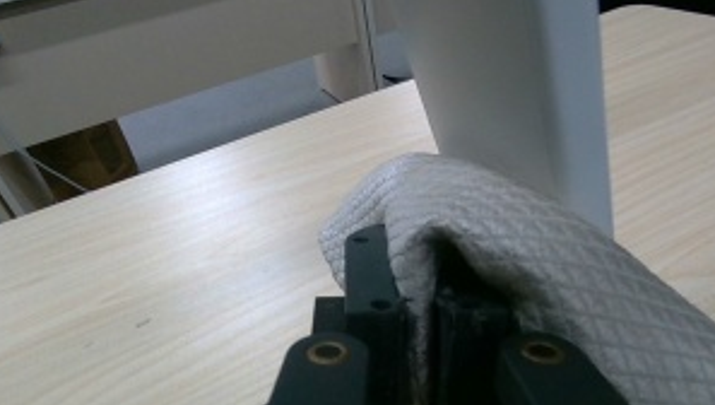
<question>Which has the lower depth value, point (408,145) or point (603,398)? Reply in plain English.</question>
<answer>Point (603,398), I think.</answer>
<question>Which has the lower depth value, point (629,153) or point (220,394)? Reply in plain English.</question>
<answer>Point (220,394), I think.</answer>
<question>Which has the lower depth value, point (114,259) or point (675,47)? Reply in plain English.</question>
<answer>Point (114,259), I think.</answer>
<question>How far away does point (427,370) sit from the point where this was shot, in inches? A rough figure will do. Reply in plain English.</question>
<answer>Looks like 3 inches.</answer>
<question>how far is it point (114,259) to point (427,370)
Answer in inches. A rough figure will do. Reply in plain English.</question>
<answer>I get 13 inches.</answer>
